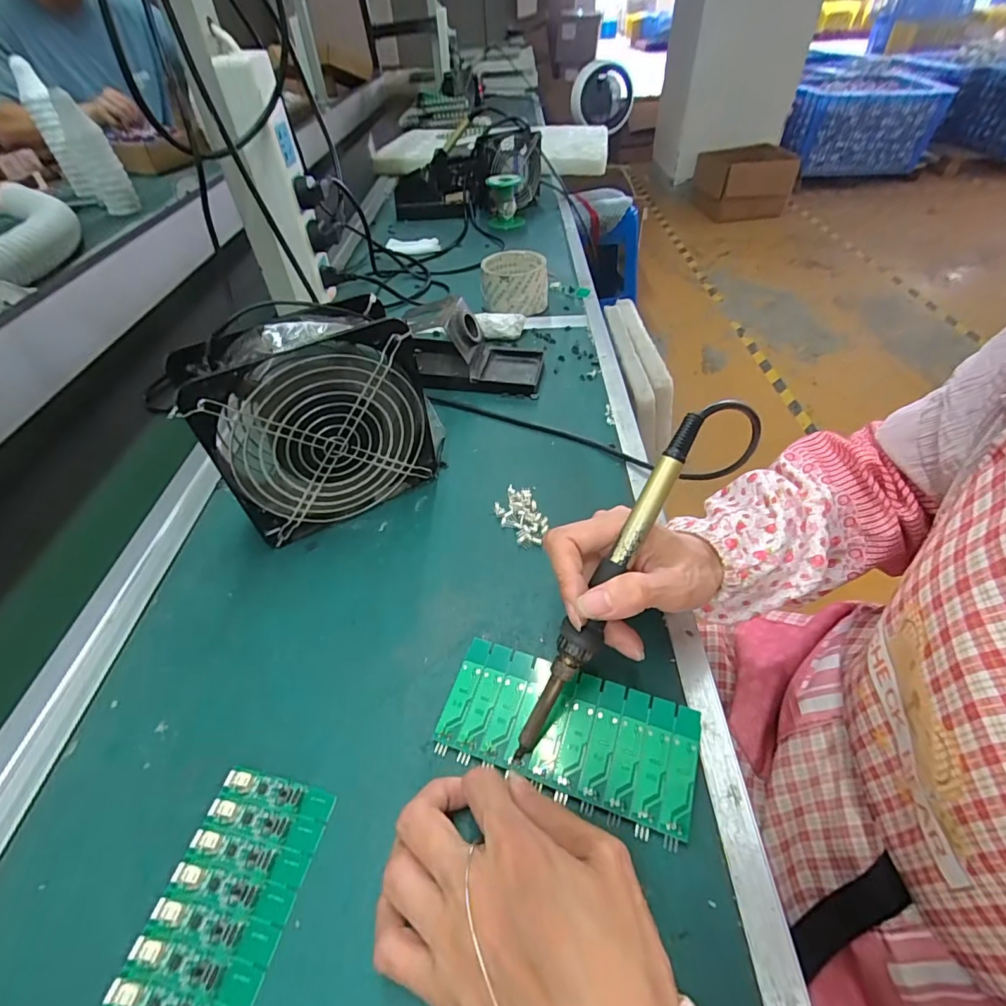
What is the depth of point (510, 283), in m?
0.601
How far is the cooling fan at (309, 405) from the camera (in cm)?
36.2
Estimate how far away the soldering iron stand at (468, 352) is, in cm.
51.6
